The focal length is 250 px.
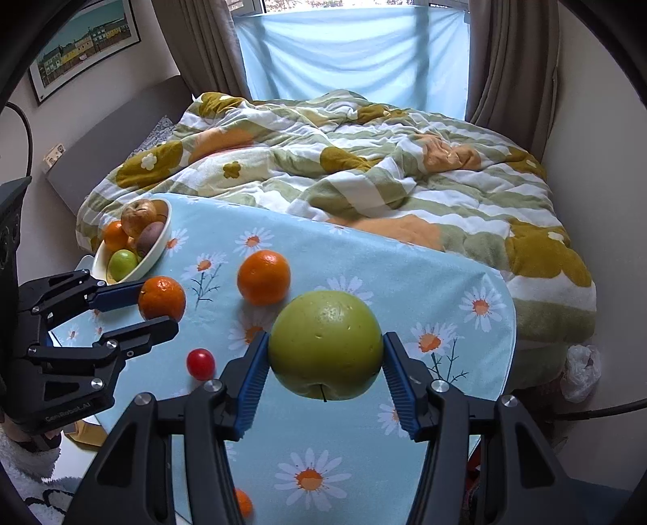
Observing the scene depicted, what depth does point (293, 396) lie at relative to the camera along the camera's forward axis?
0.681 feet

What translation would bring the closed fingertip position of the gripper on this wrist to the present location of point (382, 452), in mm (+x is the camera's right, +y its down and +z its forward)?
(49, 116, 40)

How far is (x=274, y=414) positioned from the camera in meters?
0.200

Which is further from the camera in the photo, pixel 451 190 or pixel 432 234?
pixel 451 190

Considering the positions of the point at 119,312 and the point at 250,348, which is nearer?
the point at 250,348

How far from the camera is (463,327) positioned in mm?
221

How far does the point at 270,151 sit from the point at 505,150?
862 millimetres

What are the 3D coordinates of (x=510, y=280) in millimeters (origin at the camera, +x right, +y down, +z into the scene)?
(356, 9, 377)

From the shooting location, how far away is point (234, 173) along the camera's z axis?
28.26 inches

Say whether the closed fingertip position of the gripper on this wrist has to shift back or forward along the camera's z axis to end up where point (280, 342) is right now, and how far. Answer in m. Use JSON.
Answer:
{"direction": "back", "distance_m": 0.026}

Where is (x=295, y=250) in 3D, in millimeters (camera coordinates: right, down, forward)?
(-35, -30, 301)

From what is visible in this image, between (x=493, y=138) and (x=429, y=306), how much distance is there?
0.994 metres

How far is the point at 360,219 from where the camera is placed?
54.1 cm

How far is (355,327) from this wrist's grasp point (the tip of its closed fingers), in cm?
3.8

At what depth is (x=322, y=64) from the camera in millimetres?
1031

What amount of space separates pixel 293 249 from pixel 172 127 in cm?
140.8

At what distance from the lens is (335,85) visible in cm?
112.8

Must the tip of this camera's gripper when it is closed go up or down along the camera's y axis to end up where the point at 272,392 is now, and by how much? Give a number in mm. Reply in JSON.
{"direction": "down", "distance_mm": 74}

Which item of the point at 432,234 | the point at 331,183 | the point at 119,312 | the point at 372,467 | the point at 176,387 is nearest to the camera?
the point at 372,467

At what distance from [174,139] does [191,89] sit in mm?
701

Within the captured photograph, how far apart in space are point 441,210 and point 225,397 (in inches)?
24.23

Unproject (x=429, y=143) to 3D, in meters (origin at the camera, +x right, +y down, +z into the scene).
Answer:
(0.332, -0.418, 0.652)

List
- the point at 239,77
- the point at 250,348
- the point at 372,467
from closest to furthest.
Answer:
1. the point at 250,348
2. the point at 372,467
3. the point at 239,77

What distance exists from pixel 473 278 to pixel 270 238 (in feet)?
0.842

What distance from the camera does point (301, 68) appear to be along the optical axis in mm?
1084

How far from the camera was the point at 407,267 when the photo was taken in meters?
0.269

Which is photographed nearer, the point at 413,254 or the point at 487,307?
the point at 487,307
